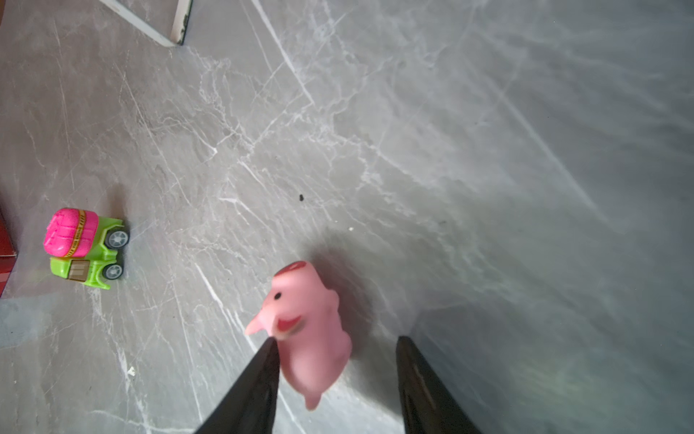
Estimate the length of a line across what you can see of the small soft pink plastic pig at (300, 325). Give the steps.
Real span ≈ 4.0 cm
Edges: (271, 289), (340, 374)
Span in pixels = √((340 − 271)² + (374 − 289)²) = 109 px
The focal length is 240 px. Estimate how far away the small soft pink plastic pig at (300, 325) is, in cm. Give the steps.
Distance = focal length × real span ÷ span in pixels = 240 × 4.0 ÷ 109 = 8.8 cm
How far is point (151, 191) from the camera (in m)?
0.173
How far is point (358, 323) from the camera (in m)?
0.110
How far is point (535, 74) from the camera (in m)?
0.092
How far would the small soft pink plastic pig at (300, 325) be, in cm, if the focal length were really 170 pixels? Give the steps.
Distance = focal length × real span ÷ span in pixels = 170 × 4.0 ÷ 109 = 6.2 cm
